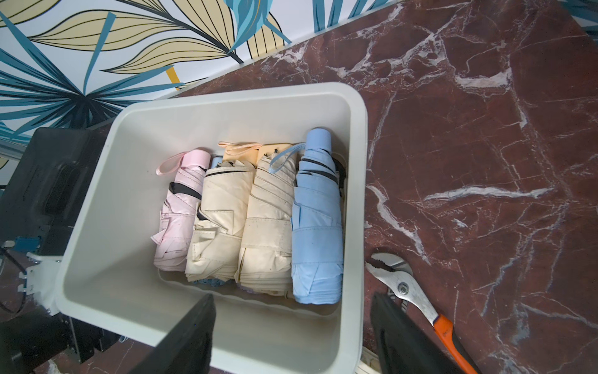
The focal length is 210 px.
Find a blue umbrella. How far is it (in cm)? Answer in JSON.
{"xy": [316, 220], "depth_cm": 18.6}
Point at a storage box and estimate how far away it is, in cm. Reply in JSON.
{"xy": [271, 335], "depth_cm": 17.7}
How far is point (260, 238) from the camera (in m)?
0.223
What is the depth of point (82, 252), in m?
0.222
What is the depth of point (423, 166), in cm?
28.4
